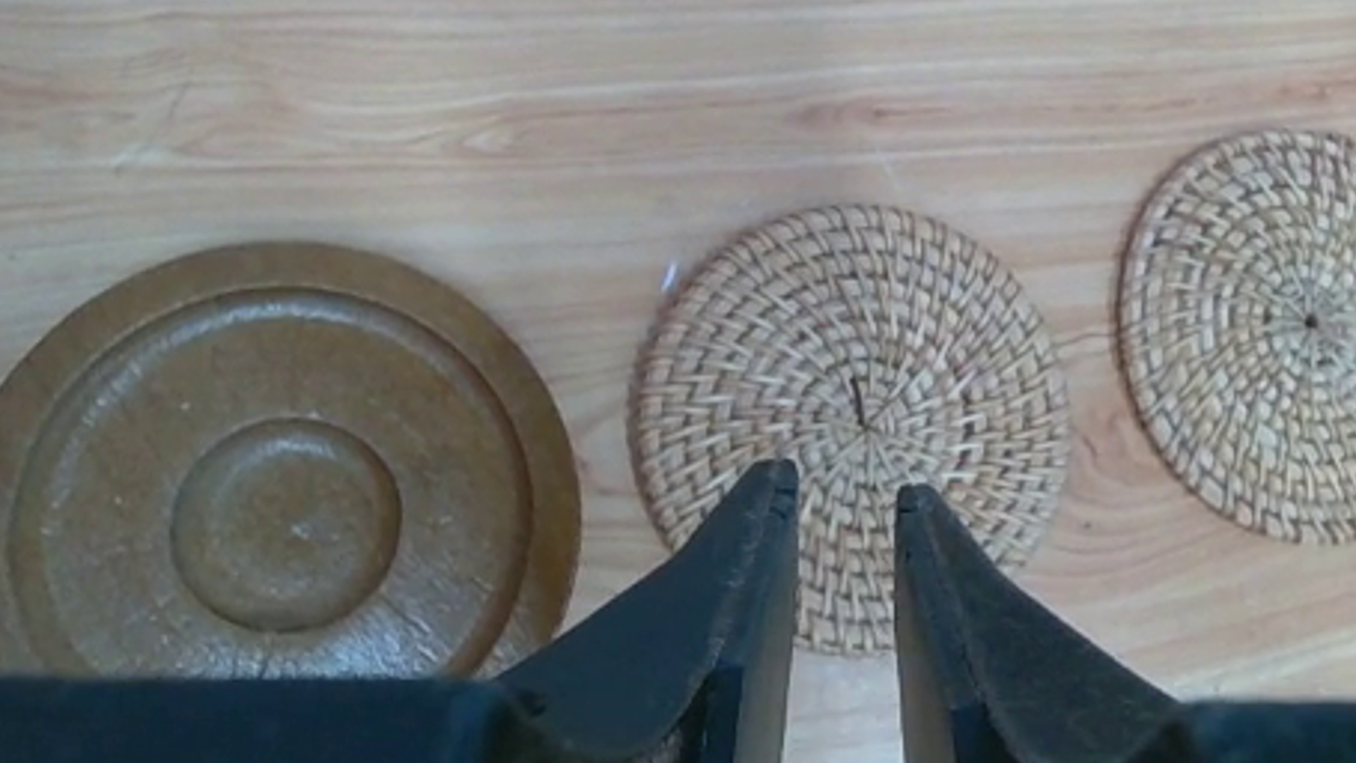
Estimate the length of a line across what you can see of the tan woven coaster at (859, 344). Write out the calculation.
Real span ≈ 9.7 cm
Opposite edges: (683, 293), (1032, 547)
Span in the image = √((1032 - 683)² + (547 - 293)²) = 432 px
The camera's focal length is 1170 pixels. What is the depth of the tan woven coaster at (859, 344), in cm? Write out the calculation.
Depth = focal length · real span / span in the image = 1170 · 9.7 / 432 = 26.3 cm
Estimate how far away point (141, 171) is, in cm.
22.8
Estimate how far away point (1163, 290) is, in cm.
28.5
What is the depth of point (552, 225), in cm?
25.0
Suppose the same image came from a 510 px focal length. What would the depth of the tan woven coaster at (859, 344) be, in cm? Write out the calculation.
Depth = focal length · real span / span in the image = 510 · 9.7 / 432 = 11.5 cm
